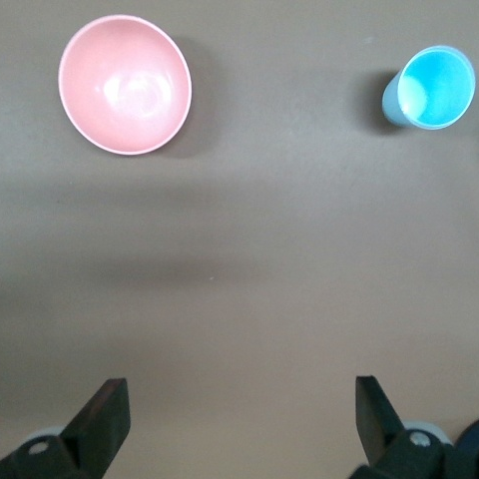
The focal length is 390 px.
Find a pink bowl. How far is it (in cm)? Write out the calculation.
Pixel: (123, 74)
Edge pixels: (78, 130), (170, 38)
Apparent size = √((170 − 78)² + (130 − 38)²) = 130 px
Actual size ≈ 13.4 cm
Depth = focal length × actual size / apparent size = 390 × 13.4 / 130 = 40.2 cm
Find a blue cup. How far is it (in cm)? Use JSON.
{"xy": [429, 95], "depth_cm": 44.4}
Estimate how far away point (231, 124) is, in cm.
45.4
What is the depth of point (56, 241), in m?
0.47
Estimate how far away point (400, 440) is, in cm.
10.4
